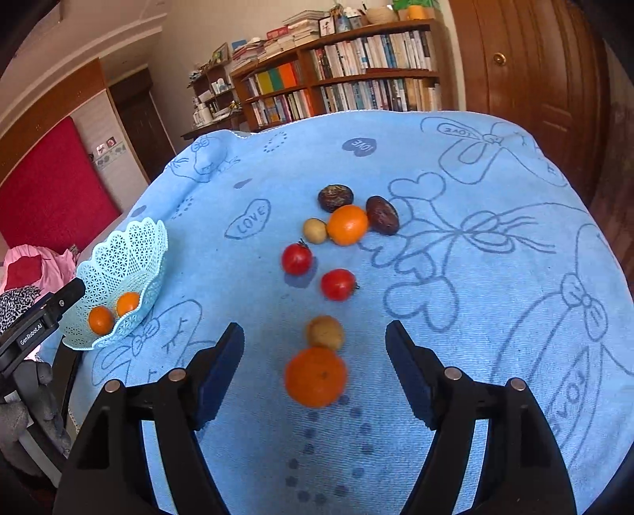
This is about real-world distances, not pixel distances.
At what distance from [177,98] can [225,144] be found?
4014 mm

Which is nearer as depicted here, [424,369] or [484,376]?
[424,369]

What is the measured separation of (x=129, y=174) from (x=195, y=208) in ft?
11.719

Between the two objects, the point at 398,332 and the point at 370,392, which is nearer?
the point at 398,332

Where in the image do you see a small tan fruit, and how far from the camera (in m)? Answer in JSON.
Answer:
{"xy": [325, 333], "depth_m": 0.158}

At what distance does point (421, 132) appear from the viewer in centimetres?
38.8

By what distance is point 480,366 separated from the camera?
0.127m

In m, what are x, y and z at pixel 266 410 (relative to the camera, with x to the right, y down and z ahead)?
(-0.034, 0.104, 0.145)

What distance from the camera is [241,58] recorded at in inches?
52.02

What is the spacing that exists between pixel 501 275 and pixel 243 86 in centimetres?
220.8

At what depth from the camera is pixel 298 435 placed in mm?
128

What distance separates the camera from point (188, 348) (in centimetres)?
19.6

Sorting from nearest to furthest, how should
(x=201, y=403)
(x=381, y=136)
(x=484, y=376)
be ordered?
(x=201, y=403) < (x=484, y=376) < (x=381, y=136)

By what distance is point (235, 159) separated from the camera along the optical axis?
50.5cm

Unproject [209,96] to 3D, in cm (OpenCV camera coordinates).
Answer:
(-114.6, -179.6, 202.7)

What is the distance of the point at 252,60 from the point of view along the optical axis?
1.267 metres

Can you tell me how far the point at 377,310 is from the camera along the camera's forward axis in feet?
0.598

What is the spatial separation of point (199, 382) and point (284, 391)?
0.334ft
